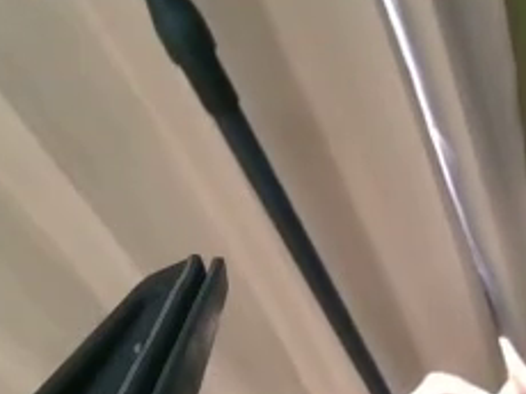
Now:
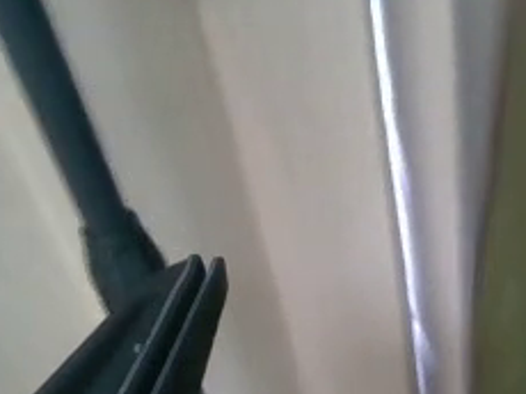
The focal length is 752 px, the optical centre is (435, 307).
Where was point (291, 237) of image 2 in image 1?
[319, 68]
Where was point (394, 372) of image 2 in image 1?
[425, 176]
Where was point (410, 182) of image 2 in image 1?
out of view
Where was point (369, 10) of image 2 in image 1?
out of view
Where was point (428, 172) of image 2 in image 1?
out of view
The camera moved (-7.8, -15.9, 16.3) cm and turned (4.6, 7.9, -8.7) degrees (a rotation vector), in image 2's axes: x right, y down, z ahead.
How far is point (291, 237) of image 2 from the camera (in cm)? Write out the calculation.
In image 1: (319, 68)
Lens distortion: small
Without the rotation = (319, 68) rotated by (-4.6, -7.9, 8.7) degrees = (248, 105)
Shift in y = 105 - 237 = -132 px
Pixels from centre = 105 - 307 = -202 px
Depth = (focal length * move down - pixels from centre * move ahead) / shift = (752 * (-15.9) - (-202) * 16.3) / (-132) = (-11956.8 - (-3292.6)) / (-132) = -8664.2 / (-132) = 65.6 cm
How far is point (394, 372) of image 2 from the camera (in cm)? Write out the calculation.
In image 1: (425, 176)
Lens distortion: small
Without the rotation = (425, 176) rotated by (-4.6, -7.9, 8.7) degrees = (337, 229)
Shift in y = 229 - 372 = -143 px
Pixels from centre = 229 - 307 = -78 px
Depth = (focal length * move down - pixels from centre * move ahead) / shift = (752 * (-15.9) - (-78) * 16.3) / (-143) = (-11956.8 - (-1271.4)) / (-143) = -10685.4 / (-143) = 74.7 cm
